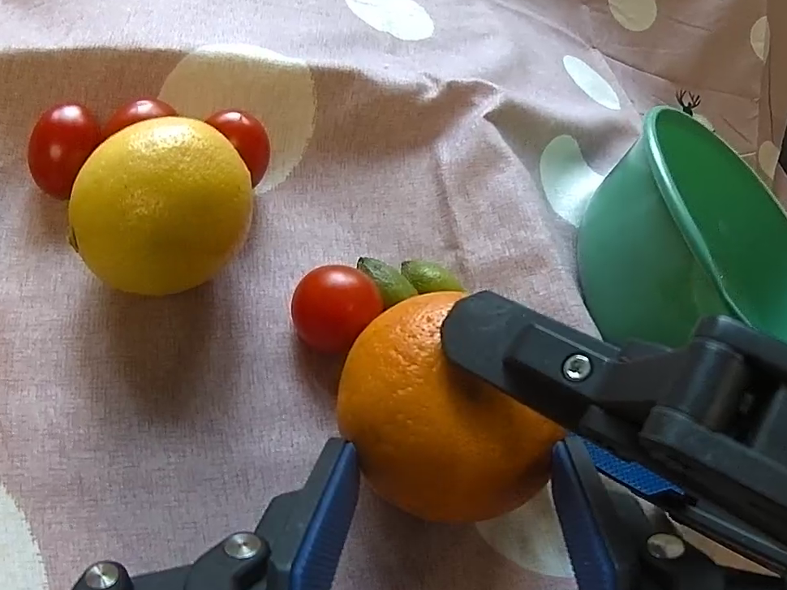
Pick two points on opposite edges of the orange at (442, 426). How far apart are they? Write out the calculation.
True size ≈ 5.7 cm
Opposite edges: (370, 324), (504, 512)
Size in pixels = √((504 - 370)² + (512 - 324)²) = 231 px
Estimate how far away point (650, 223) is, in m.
0.173
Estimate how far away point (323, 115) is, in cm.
18.0
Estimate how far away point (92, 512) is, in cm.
9.5
